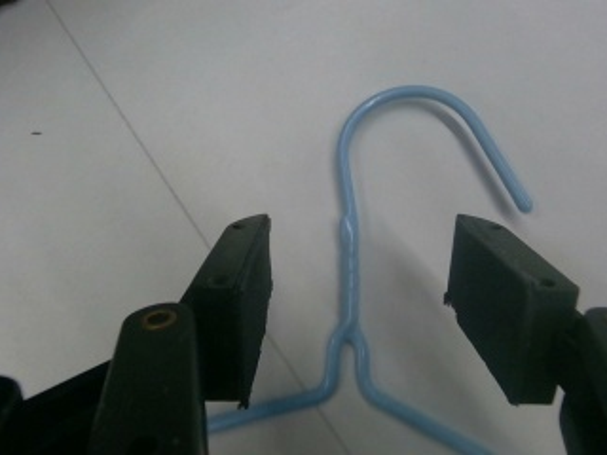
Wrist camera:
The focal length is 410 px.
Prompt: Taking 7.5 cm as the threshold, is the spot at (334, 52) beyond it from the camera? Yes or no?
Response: Yes.

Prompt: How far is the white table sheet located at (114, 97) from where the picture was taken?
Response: I'd estimate 15.8 cm.

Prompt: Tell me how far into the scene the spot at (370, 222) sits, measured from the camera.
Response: It's 13.5 cm away.

